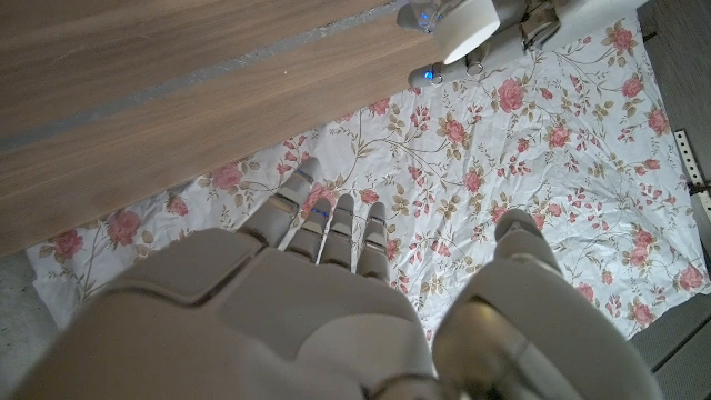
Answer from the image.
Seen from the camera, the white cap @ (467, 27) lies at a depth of 15 cm.
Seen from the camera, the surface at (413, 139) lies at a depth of 60 cm.
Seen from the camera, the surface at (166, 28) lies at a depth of 21 cm.
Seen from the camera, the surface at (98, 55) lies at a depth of 20 cm.
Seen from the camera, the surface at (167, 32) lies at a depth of 21 cm.
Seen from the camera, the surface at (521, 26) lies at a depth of 18 cm.
